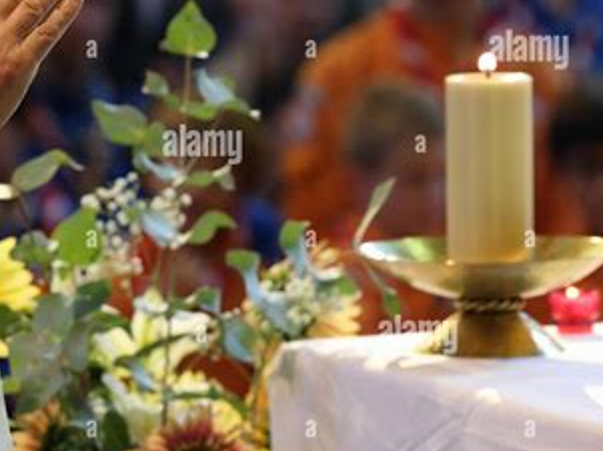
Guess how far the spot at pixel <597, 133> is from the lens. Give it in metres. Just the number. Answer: 4.60
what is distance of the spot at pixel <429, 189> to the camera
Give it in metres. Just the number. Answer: 4.47
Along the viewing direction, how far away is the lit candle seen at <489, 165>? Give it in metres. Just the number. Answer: 2.86
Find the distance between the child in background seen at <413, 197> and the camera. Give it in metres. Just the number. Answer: 4.46
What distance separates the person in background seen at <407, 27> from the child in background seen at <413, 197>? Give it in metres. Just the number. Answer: 0.29
